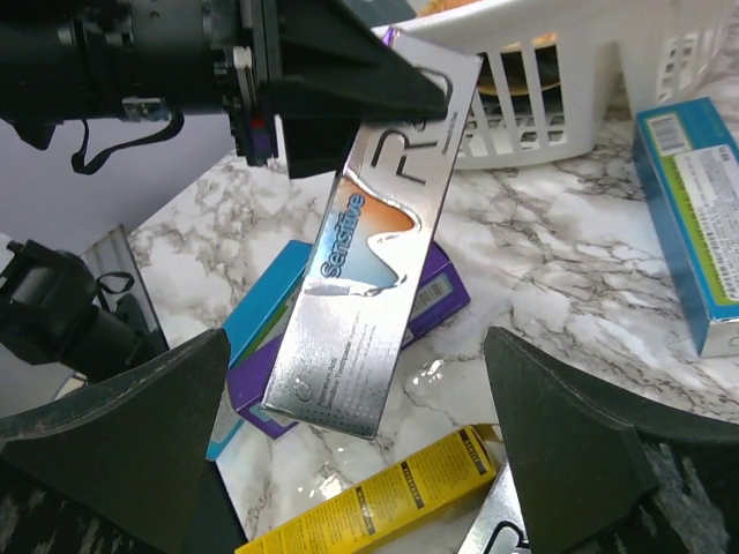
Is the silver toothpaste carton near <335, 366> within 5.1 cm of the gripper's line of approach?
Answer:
Yes.
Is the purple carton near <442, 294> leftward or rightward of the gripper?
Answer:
Right.
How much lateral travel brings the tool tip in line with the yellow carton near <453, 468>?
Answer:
4.9 cm right.
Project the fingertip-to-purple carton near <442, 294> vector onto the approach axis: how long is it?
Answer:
Around 12.2 cm.
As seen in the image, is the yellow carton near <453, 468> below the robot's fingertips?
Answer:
Yes.
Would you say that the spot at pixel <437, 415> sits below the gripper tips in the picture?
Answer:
Yes.
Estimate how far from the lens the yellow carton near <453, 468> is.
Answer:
Around 24.2 cm.
